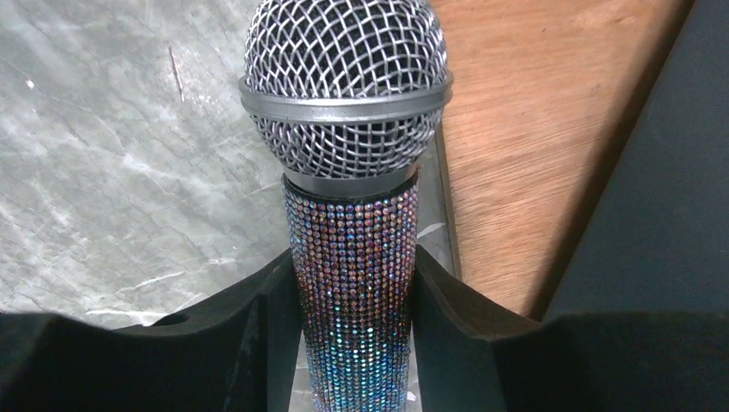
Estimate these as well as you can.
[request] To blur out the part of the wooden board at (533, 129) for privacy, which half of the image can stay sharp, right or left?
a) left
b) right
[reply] a
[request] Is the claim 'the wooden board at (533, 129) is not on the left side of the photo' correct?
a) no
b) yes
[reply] b
